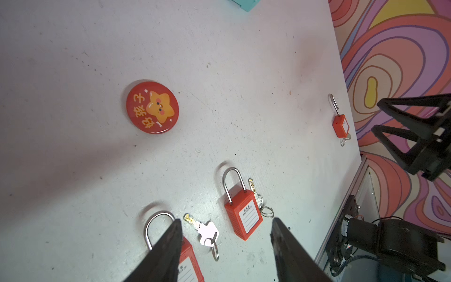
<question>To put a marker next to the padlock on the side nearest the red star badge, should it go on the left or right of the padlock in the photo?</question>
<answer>left</answer>
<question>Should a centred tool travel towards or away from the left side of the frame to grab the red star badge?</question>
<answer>towards</answer>
